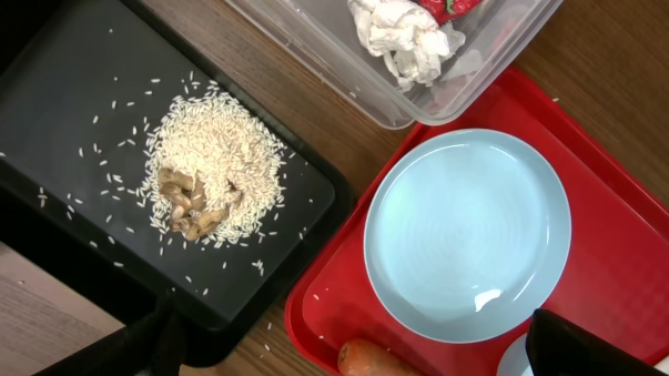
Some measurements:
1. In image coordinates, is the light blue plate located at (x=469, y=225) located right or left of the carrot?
right
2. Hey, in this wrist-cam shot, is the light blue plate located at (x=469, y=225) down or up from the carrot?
up
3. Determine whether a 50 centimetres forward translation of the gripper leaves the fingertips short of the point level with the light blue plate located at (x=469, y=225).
nope
